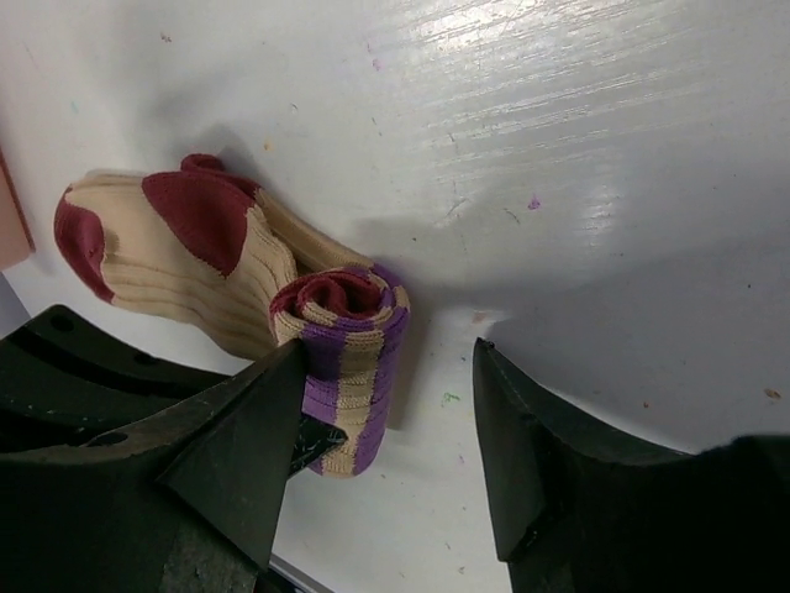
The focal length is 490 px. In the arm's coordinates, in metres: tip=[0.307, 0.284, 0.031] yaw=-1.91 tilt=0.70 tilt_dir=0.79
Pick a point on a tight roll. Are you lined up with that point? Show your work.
Tight roll: pixel (352, 358)
Going straight down, the gripper lands at: (387, 354)
Gap right in the picture: about -0.005 m
Gap up in the picture: about 0.002 m
Picture right, in the arm's axes = (cos(yaw), sin(yaw)) = (cos(-1.91), sin(-1.91)) = (-0.333, -0.943)
Picture up, in the arm's axes = (-sin(yaw), cos(yaw)) = (0.943, -0.333)
Move = gap right * picture right + gap up * picture up = -0.005 * (-0.333, -0.943) + 0.002 * (0.943, -0.333) = (0.004, 0.004) m
New position = tip + move = (0.307, 0.284) + (0.004, 0.004) = (0.311, 0.288) m
Distance to move = sqrt(0.004^2 + 0.004^2) = 0.006 m
Lined up (within 0.02 m)? 0.006 < 0.02, so yes
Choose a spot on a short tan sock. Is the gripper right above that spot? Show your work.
Short tan sock: pixel (162, 278)
Going straight down, the gripper lands at: (387, 354)
Gap right in the picture: about -0.127 m
Gap up in the picture: about -0.017 m (as if seen from straight overhead; perspective puts the point's pixel above the landing spot)
Picture right, in the arm's axes = (cos(yaw), sin(yaw)) = (cos(-1.91), sin(-1.91)) = (-0.333, -0.943)
Picture up, in the arm's axes = (-sin(yaw), cos(yaw)) = (0.943, -0.333)
Move = gap right * picture right + gap up * picture up = -0.127 * (-0.333, -0.943) + (-0.017) * (0.943, -0.333) = (0.026, 0.125) m
New position = tip + move = (0.307, 0.284) + (0.026, 0.125) = (0.333, 0.409) m
Distance to move = sqrt(0.026^2 + 0.125^2) = 0.128 m
Lined up (within 0.02 m)? 0.128 >= 0.02, so no
